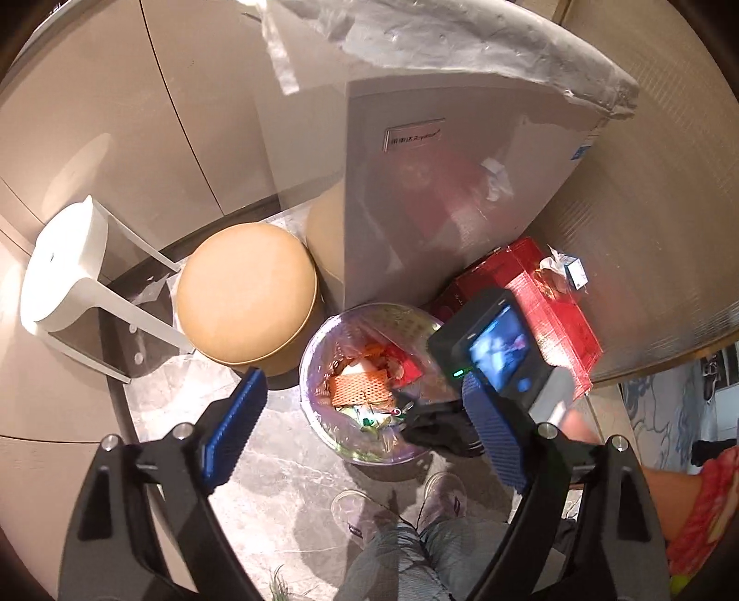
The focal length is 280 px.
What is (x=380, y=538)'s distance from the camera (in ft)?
1.609

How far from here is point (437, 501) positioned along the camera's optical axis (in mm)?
571

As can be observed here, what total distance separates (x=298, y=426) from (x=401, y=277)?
1.493 feet

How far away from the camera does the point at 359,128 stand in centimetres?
15.3

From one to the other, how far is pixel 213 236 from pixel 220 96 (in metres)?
0.306

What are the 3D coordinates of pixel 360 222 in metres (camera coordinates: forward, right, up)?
(0.259, -0.003, 0.074)

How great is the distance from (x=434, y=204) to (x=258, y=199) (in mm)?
636

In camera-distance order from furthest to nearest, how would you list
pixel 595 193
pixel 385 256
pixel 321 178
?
pixel 595 193 → pixel 385 256 → pixel 321 178

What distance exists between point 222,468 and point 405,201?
25.5 centimetres

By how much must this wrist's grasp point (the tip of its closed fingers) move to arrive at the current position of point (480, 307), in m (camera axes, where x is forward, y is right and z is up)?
(0.066, 0.085, 0.030)

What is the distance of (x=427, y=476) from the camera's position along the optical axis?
0.619m

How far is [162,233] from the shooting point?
644 mm

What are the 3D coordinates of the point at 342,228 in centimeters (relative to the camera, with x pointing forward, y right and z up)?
(25.7, -2.0, 6.7)

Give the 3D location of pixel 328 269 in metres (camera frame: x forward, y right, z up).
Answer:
(0.428, -0.055, 0.048)

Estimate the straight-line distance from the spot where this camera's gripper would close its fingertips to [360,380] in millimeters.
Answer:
498

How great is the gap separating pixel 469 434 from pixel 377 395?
0.431 m

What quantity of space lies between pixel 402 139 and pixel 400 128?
1.2 centimetres

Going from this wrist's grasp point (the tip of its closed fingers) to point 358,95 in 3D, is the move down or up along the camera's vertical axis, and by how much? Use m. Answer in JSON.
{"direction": "up", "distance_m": 0.148}

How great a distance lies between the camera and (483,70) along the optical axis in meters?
0.111

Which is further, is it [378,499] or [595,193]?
[378,499]

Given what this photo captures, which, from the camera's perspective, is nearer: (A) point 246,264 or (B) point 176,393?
(A) point 246,264

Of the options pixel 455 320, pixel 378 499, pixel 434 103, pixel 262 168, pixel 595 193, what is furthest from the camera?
pixel 262 168

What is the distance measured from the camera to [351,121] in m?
0.145

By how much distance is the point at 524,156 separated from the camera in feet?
0.918

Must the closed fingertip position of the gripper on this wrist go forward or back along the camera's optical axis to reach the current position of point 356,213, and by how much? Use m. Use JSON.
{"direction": "forward", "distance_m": 0.112}

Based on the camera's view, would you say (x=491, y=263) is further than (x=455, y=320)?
Yes

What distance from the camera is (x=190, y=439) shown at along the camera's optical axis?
6.7cm
